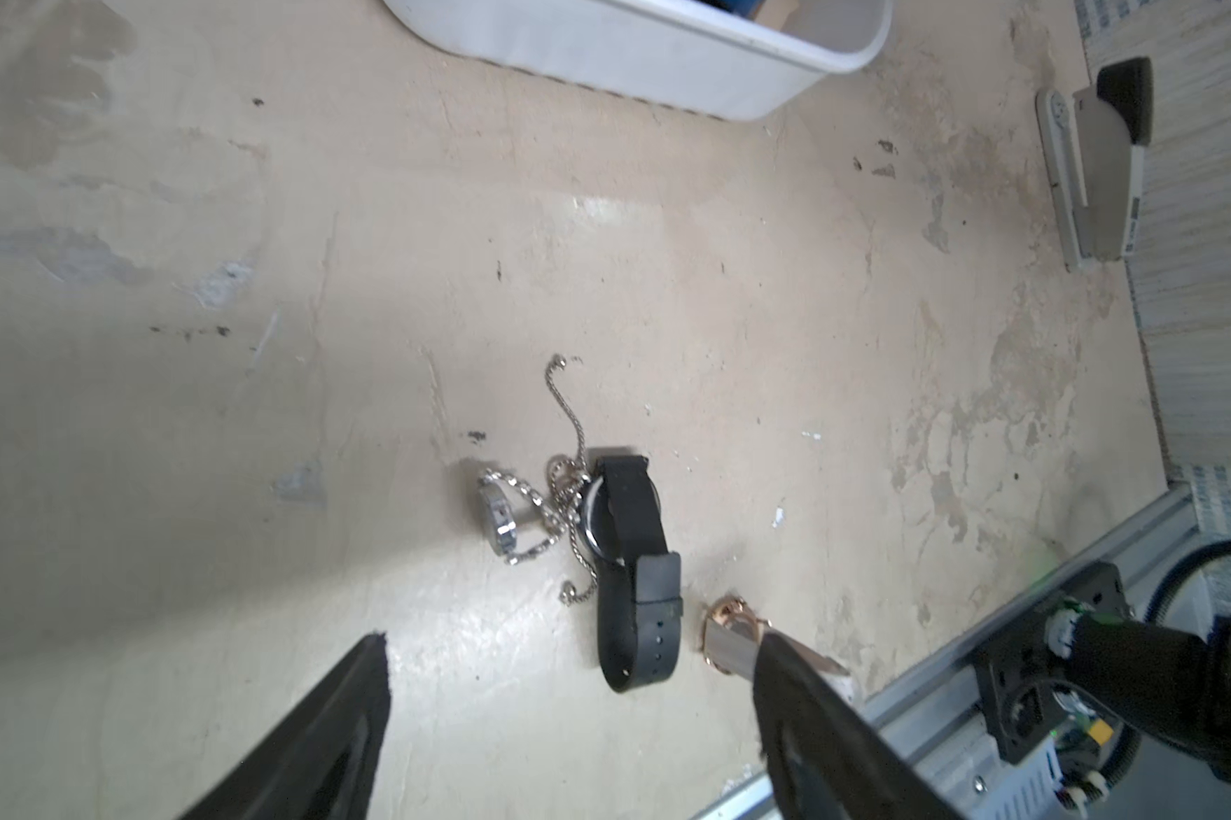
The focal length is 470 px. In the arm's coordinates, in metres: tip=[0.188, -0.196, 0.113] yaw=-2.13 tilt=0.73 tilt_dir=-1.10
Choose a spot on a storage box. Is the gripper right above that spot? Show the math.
Storage box: pixel (651, 45)
Going straight down, the gripper lands at: (469, 560)
Error right in the picture ≈ 0.052 m
Error up in the picture ≈ 0.184 m
Picture right, in the arm's axes = (cos(yaw), sin(yaw)) = (cos(-2.13), sin(-2.13)) = (-0.531, -0.848)
Picture up, in the arm's axes = (-sin(yaw), cos(yaw)) = (0.848, -0.531)
Move = error right × picture right + error up × picture up = 0.052 × (-0.531, -0.848) + 0.184 × (0.848, -0.531) = (0.128, -0.142) m
Target = tip + move = (0.188, -0.196) + (0.128, -0.142) = (0.316, -0.338) m
Length of the move = √(0.128² + (-0.142)²) = 0.191 m
Lined up (within 0.02 m)? 0.191 ≥ 0.02, so no
